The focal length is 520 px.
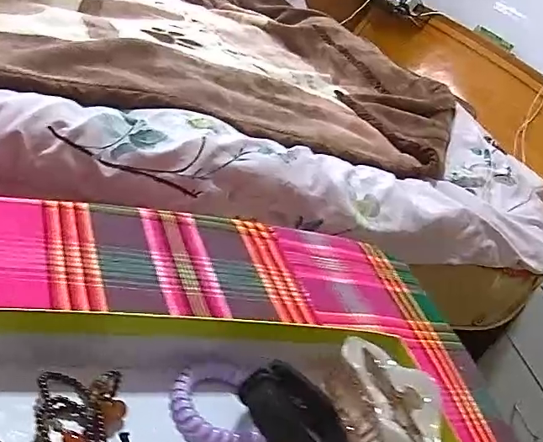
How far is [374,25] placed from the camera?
217.3 cm

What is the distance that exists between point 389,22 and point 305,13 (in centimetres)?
45.3

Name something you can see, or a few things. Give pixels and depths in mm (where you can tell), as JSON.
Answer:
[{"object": "black watch band", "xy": [295, 414]}, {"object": "brown blanket", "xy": [1, 18], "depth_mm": 780}, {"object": "brown bead string", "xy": [68, 406]}, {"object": "purple coil tie", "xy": [202, 423]}]

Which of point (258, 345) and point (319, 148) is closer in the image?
point (258, 345)

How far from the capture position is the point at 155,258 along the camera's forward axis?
31.3 centimetres

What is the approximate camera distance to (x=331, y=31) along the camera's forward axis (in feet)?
5.669

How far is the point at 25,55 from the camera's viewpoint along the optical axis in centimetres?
64.8

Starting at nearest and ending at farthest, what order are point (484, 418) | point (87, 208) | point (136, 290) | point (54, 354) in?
1. point (54, 354)
2. point (136, 290)
3. point (87, 208)
4. point (484, 418)

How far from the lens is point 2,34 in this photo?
2.359 feet

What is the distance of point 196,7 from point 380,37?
0.824 m

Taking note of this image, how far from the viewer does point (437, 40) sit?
6.223ft

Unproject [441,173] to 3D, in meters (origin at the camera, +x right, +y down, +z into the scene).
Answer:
(0.367, -0.115, 1.069)

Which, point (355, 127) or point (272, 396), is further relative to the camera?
point (355, 127)

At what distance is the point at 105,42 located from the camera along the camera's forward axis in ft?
2.672

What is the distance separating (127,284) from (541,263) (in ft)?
3.460

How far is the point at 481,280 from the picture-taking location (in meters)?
1.003

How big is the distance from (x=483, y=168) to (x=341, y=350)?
3.529ft

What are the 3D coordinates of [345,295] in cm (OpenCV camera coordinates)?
(5.5, 5.3, 38.2)
